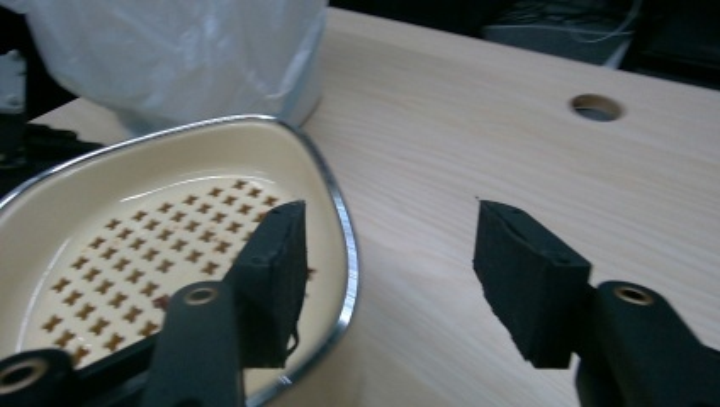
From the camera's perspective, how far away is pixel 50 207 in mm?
166

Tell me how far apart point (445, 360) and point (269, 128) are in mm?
167

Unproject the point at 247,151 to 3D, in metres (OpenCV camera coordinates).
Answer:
(-0.057, -0.026, 0.187)

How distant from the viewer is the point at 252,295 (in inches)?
2.80

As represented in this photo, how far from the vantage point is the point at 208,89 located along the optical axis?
268 millimetres

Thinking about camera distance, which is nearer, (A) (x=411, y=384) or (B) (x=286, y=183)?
(B) (x=286, y=183)

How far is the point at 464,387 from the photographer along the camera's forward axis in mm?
209

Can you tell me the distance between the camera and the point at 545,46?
1.661 meters

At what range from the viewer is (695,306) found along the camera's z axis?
22.8cm

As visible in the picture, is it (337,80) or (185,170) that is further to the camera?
(337,80)

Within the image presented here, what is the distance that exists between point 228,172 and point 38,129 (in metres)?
0.207

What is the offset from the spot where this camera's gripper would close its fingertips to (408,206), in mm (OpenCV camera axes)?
(31, -4, 192)

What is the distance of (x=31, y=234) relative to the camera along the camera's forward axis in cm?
16.2

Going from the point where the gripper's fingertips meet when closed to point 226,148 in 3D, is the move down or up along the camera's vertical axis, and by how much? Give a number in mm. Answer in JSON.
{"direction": "up", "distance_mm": 34}

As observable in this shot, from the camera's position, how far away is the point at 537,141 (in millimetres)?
343

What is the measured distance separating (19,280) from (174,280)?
0.069m

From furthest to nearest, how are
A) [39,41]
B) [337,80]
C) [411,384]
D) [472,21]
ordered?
[472,21]
[337,80]
[39,41]
[411,384]

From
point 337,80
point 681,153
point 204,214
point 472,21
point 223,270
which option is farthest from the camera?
point 472,21

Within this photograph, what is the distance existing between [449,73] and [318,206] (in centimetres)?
34.6

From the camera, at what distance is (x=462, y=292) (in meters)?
0.248

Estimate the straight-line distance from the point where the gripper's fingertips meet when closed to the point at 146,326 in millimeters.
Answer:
94

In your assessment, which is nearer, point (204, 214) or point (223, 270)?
point (223, 270)

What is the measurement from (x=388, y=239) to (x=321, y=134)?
151 mm

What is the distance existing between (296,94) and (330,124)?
65 millimetres

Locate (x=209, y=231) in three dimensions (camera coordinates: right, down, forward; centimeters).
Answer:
(-6.8, 1.3, 16.9)

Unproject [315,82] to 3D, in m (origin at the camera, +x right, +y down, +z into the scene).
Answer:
(-0.047, -0.128, 0.389)

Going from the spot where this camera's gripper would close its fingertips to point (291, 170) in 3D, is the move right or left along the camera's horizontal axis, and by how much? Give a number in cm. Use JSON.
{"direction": "left", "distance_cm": 4.1}
